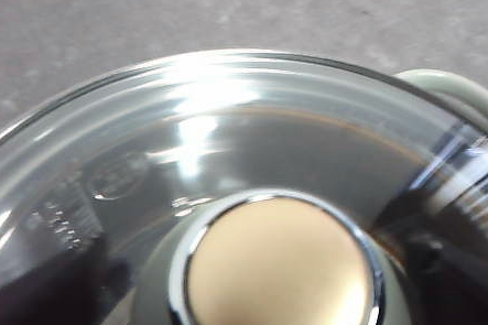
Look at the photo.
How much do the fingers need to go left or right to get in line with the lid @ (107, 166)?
5.3 centimetres left
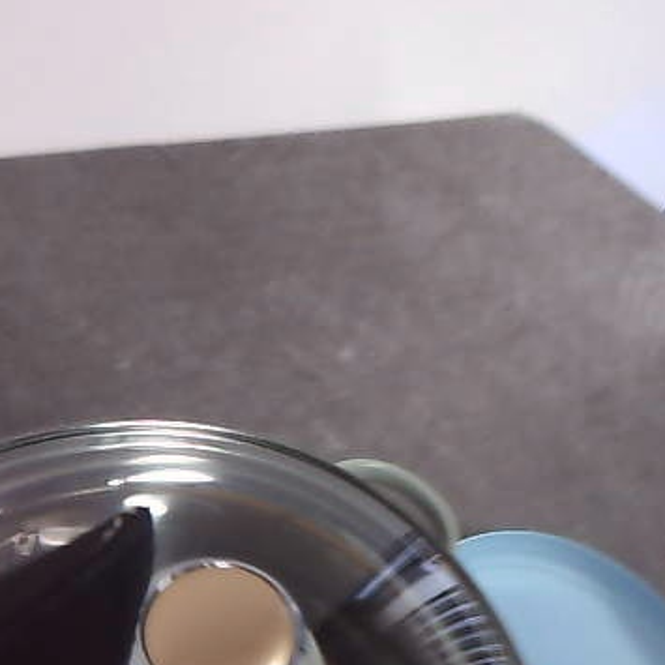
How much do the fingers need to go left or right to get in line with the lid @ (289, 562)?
5.0 centimetres left
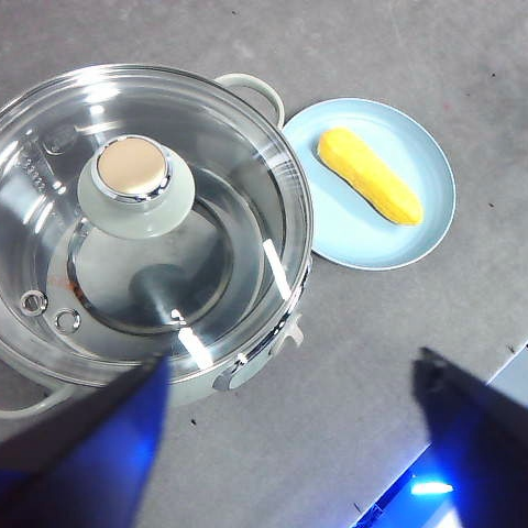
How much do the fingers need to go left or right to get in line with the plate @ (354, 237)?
6.4 centimetres right
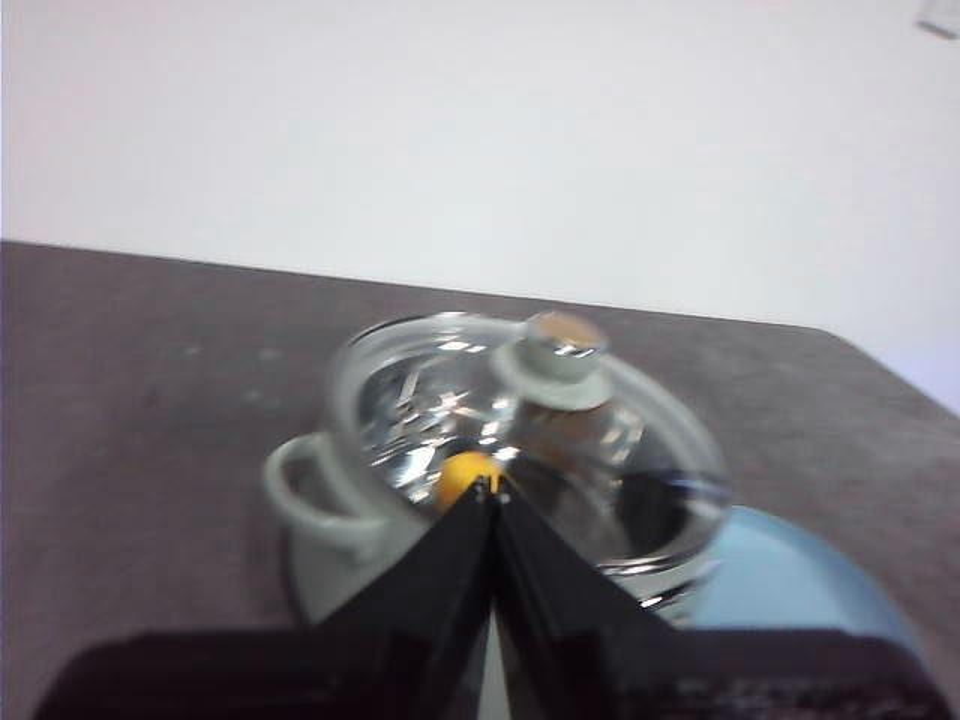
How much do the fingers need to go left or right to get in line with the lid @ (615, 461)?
8.5 centimetres right
